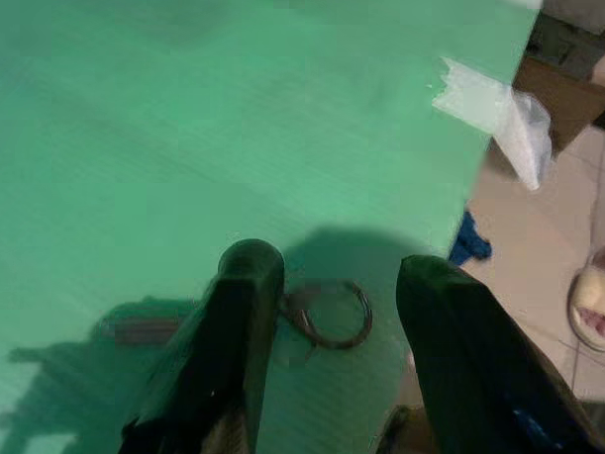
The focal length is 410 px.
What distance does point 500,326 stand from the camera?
0.217ft

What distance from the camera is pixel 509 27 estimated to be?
0.262 m

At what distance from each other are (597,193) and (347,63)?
1047mm

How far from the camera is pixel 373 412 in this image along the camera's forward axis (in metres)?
0.123

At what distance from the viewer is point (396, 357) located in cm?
13.3

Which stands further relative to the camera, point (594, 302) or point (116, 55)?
point (594, 302)

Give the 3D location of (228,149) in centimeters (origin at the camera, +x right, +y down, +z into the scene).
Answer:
(-3.2, -3.3, 17.6)

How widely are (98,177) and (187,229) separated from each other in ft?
0.145

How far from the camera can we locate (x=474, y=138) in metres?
0.199

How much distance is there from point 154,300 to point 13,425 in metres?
0.050

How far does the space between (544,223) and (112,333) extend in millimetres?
1022

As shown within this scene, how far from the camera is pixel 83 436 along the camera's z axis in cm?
11.5

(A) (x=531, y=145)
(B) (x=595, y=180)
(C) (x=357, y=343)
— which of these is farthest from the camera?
(B) (x=595, y=180)

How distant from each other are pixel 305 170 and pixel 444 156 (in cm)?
6.8

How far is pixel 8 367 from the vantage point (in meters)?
0.122

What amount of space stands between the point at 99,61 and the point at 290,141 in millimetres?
104

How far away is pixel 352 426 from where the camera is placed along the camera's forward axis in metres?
0.121

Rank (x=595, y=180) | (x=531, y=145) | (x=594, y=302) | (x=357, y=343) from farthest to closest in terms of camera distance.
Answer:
(x=595, y=180), (x=594, y=302), (x=531, y=145), (x=357, y=343)

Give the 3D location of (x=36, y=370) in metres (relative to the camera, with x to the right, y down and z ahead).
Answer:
(-0.081, 0.044, 0.122)

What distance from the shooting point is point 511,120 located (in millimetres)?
214

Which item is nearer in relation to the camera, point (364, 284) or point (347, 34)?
point (364, 284)

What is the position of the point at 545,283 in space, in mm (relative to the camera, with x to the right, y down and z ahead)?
(530, 124, 867)

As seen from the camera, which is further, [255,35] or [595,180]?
[595,180]
